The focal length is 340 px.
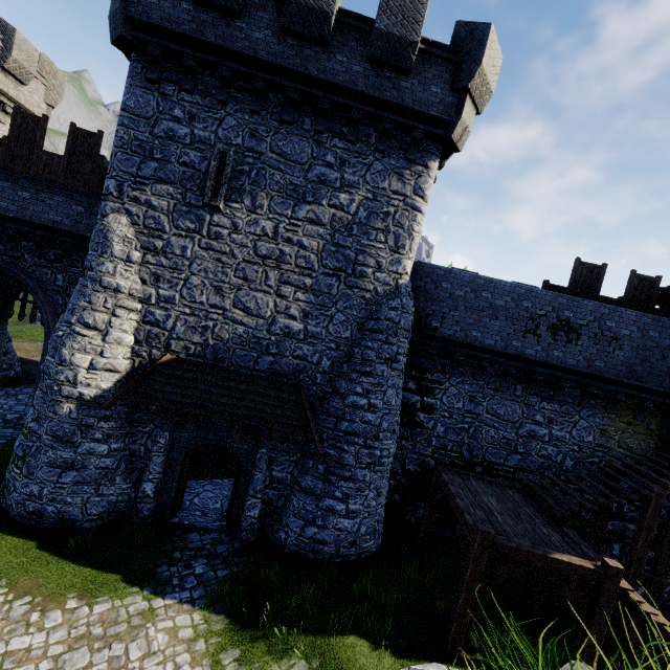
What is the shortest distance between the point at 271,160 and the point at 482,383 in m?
10.9

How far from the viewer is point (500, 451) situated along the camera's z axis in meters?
13.0

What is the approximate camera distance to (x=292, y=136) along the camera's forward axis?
34.0ft

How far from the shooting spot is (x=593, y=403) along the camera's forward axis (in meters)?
12.7

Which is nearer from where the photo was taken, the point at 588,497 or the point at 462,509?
the point at 462,509

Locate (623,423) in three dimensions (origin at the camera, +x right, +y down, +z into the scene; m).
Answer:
(10.90, 3.34, 12.66)

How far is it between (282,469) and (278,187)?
9.06m

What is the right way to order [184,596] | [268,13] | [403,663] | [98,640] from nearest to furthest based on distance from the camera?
[98,640]
[403,663]
[184,596]
[268,13]

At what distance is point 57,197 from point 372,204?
11.6 meters

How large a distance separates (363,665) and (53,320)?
15.1 metres

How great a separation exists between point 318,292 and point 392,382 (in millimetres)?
3744

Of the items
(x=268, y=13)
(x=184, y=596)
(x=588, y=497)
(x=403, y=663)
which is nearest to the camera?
(x=403, y=663)

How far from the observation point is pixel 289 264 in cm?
1064

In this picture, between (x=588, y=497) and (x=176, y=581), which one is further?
(x=588, y=497)

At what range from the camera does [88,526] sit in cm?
977

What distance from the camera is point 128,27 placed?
30.6 feet

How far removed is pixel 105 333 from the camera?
9930mm

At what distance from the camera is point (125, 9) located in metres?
9.20

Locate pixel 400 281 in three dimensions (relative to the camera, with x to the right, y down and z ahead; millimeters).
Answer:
(2155, -1775, 11031)

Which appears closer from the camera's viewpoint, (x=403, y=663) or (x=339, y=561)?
(x=403, y=663)

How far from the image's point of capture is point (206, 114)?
10.1 meters

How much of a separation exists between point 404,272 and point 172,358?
787cm

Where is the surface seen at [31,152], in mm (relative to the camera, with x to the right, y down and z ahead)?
(-10842, -6535, 11984)
